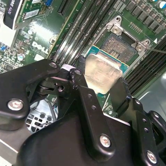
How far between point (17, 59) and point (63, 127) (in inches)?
7.73

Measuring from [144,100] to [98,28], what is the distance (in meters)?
0.147

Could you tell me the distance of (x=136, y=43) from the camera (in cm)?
19.7

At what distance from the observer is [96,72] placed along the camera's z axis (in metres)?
0.146

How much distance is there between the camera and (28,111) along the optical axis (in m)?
0.064

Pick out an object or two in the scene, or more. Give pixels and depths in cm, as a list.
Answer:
- small square silver-grey cpu (102, 74): 14.7 cm

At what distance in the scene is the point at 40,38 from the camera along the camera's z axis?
20.5cm

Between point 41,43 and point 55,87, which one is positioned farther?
point 41,43

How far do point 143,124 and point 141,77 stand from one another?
6.25 inches

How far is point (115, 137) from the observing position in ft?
0.247

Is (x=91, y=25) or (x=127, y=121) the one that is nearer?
(x=127, y=121)

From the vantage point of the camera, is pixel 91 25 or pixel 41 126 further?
pixel 41 126

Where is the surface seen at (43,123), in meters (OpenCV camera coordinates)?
(-0.087, 0.090, 0.306)

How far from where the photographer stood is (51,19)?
18.9 cm

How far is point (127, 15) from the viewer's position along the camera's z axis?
17.8 centimetres

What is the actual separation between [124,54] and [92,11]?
77 mm

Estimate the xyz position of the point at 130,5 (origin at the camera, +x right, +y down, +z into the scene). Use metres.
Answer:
(0.060, -0.098, 0.169)

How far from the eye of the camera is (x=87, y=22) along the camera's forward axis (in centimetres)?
18.6
